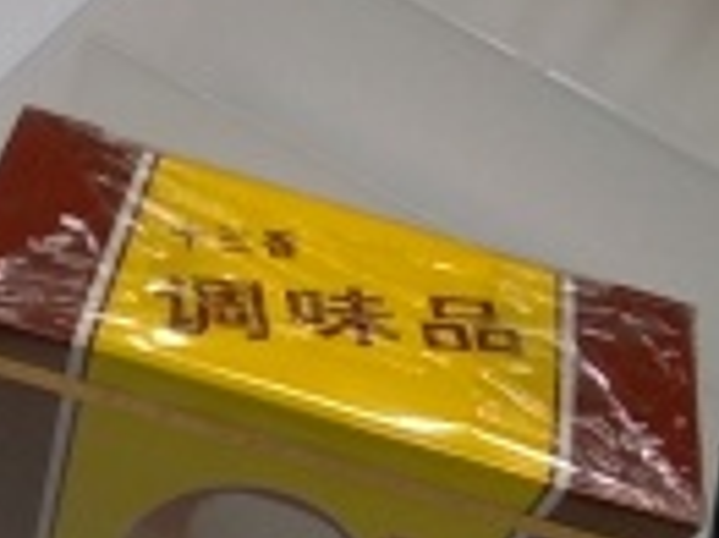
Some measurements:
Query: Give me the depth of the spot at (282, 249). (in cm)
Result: approx. 9.6 centimetres
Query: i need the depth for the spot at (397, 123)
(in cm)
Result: approx. 24.6 centimetres
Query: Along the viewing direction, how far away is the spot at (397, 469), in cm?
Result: approx. 9.1 centimetres
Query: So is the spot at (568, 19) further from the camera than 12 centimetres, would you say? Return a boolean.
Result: true
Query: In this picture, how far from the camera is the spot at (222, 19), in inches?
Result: approx. 9.7 inches
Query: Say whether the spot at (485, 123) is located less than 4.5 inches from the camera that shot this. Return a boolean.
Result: false
